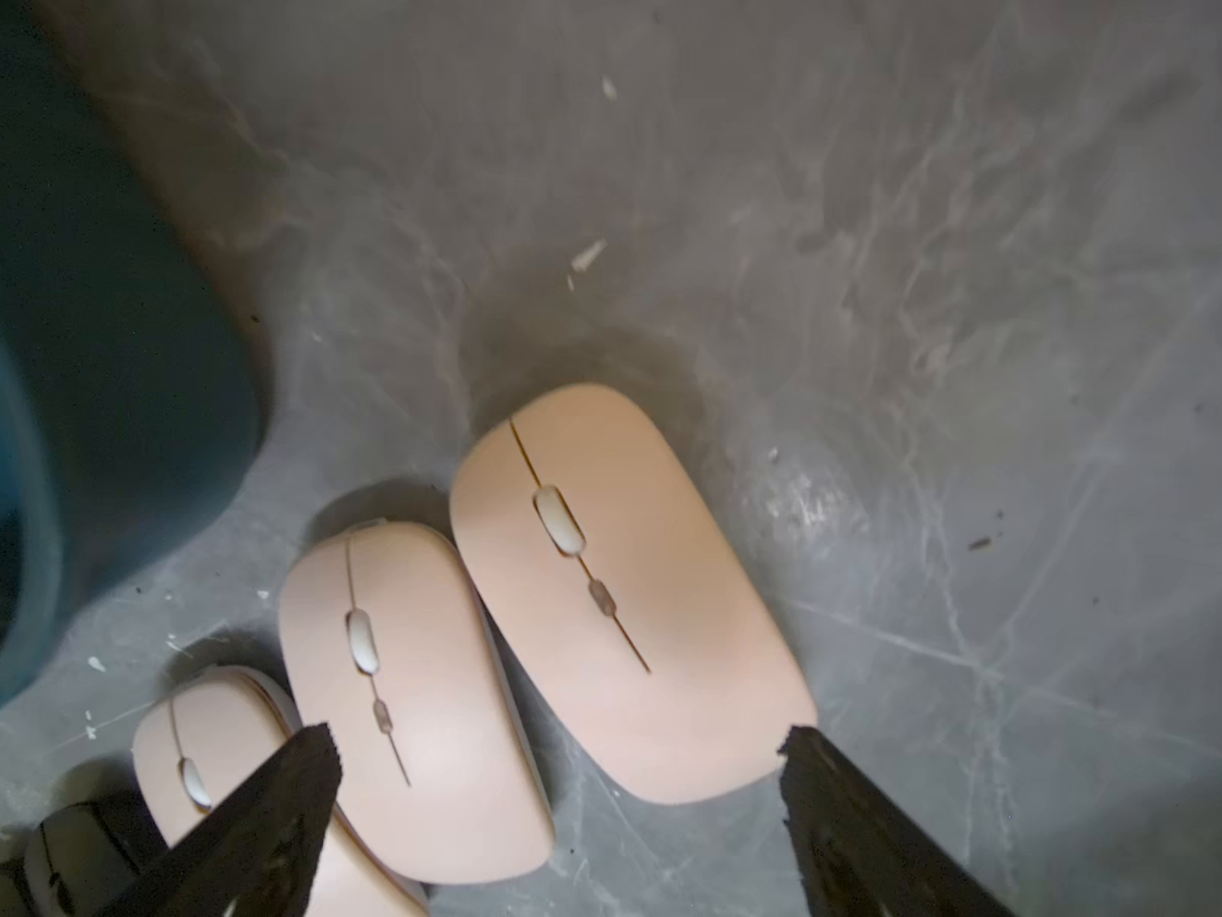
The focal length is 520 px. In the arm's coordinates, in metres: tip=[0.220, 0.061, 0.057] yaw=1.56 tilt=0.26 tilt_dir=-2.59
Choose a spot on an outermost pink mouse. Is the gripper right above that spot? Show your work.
Outermost pink mouse: at (623, 594)
Where the gripper would land: (559, 656)
Error right in the image: about 0.015 m
Error up in the image: about 0.016 m
Image right, in the arm's axes = (cos(yaw), sin(yaw)) = (cos(1.56), sin(1.56)) = (0.011, 1.000)
Image up, in the arm's axes = (-sin(yaw), cos(yaw)) = (-1.000, 0.011)
Move = error right * image right + error up * image up = 0.015 * (0.011, 1.000) + 0.016 * (-1.000, 0.011) = (-0.016, 0.015) m
New position = tip + move = (0.220, 0.061) + (-0.016, 0.015) = (0.204, 0.076) m
Distance to move = sqrt((-0.016)^2 + 0.015^2) = 0.022 m
Lined up (within 0.02 m)? 0.022 >= 0.02, so no
